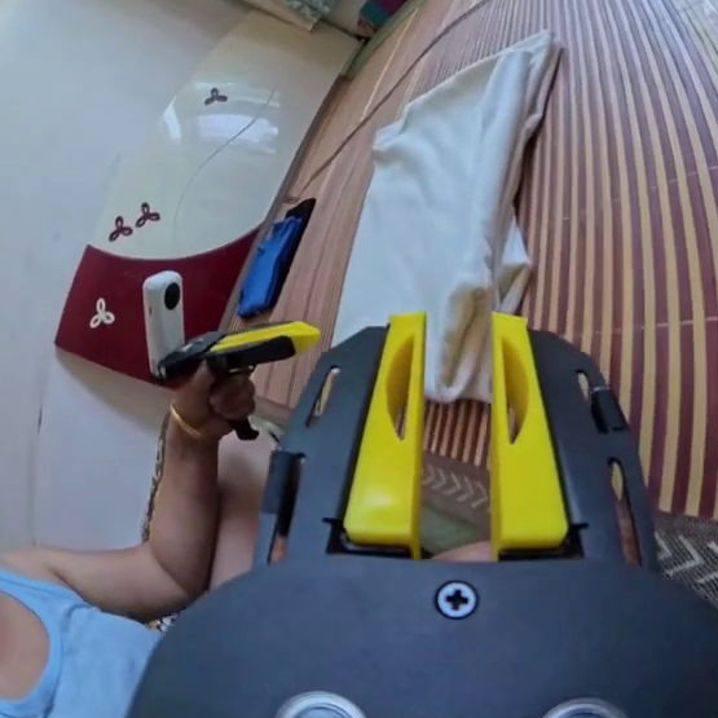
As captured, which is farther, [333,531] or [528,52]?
[528,52]

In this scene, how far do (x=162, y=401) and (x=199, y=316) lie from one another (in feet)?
1.046

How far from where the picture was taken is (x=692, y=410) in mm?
100

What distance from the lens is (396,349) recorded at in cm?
10.0

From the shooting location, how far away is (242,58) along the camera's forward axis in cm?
125.8

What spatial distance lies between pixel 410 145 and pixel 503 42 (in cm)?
18.0

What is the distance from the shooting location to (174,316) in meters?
0.382

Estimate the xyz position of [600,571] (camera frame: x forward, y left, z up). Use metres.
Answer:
(0.042, -0.034, -0.034)

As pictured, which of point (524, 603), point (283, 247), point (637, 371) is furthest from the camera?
point (283, 247)

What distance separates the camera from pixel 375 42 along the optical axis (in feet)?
4.016

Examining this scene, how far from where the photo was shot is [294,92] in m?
1.323

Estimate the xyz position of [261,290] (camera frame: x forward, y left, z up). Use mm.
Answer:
(926, 255, 170)

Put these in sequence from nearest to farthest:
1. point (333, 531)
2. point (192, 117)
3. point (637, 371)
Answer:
point (333, 531), point (637, 371), point (192, 117)

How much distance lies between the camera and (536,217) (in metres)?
0.207

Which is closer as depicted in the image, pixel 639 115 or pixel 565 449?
pixel 565 449

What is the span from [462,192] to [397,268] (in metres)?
0.095

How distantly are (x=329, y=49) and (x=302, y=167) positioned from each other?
0.736 metres

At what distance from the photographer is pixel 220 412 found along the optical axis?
0.403 meters

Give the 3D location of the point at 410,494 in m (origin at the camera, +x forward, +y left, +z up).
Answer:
(0.068, -0.009, -0.027)

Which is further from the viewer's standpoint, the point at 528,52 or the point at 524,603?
the point at 528,52

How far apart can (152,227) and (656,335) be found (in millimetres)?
1416

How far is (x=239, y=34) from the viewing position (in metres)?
1.254

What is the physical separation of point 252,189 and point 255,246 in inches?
8.87
